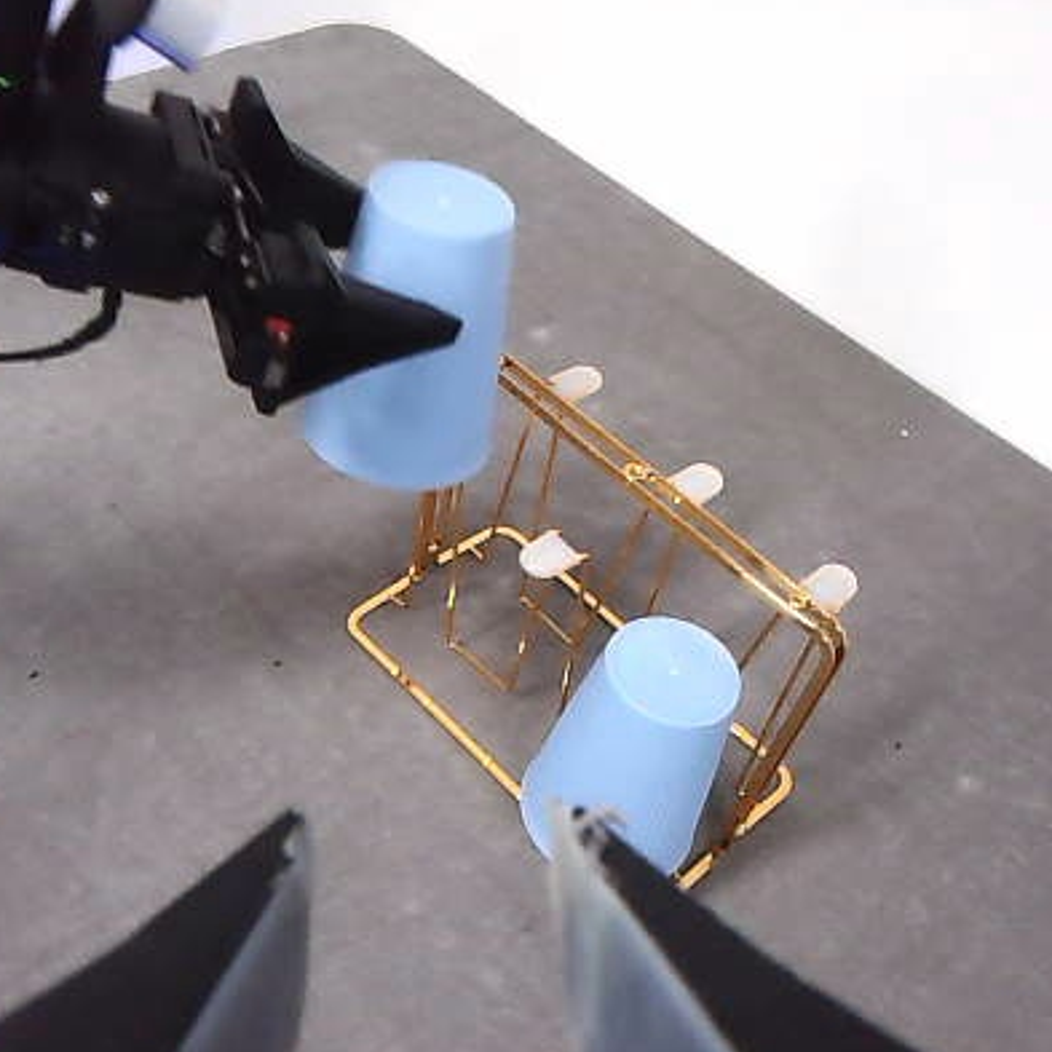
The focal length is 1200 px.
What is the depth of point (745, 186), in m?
0.91
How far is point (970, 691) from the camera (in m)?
0.69
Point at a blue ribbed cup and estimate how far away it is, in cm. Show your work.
Location: (408, 424)
Opposite edges: (389, 484), (432, 161)
Apparent span = √((432 - 389)² + (484 - 161)²) = 326 px
Physical span ≈ 13.1 cm
Depth = focal length · physical span / apparent span = 1200 · 13.1 / 326 = 48.2 cm
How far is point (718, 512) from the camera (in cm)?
75.5
